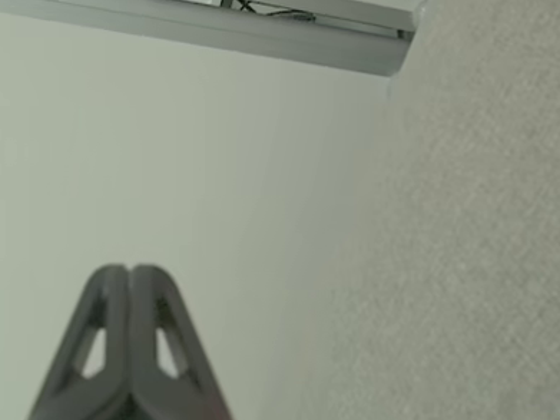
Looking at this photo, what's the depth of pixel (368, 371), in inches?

13.7

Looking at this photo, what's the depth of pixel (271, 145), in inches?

29.1

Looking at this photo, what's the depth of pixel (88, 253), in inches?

30.5

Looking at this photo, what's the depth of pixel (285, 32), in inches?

26.8

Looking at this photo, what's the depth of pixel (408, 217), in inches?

13.5

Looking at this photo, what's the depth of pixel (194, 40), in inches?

26.3

